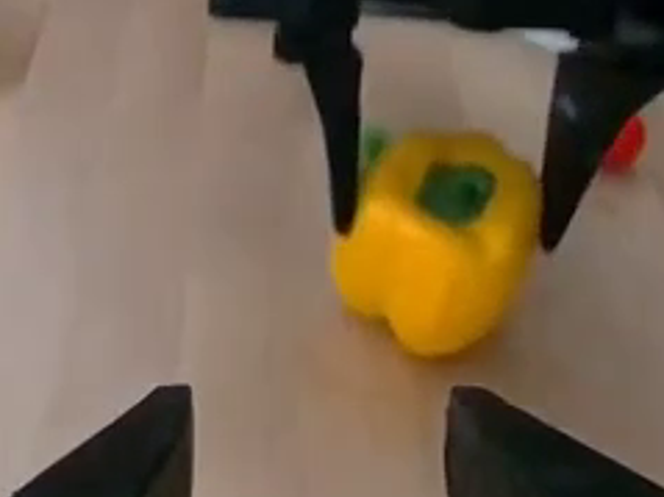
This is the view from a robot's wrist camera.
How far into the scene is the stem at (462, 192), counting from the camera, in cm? 34.1 centimeters.
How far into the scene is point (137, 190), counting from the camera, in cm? 42.1 centimeters.
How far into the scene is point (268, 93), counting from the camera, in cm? 49.2 centimeters.
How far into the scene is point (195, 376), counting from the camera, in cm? 35.3 centimeters.
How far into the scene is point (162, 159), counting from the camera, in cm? 44.1 centimeters.
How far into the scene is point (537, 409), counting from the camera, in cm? 36.9 centimeters.
